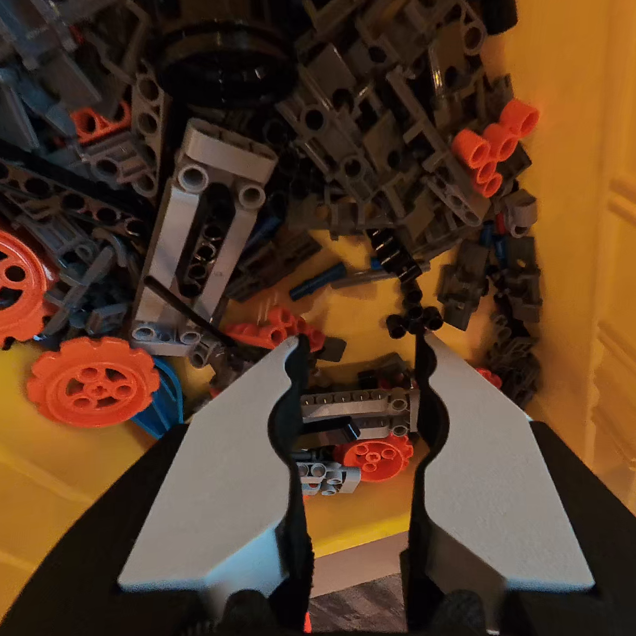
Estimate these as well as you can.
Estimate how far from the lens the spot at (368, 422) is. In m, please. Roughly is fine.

0.18 meters

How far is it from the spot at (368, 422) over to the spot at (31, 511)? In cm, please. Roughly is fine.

13 centimeters

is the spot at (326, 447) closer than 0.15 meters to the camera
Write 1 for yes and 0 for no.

0

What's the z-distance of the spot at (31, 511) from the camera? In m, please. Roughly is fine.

0.14 meters

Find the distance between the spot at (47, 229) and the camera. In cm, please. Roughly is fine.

14 centimeters

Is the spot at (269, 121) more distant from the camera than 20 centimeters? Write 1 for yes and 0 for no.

0

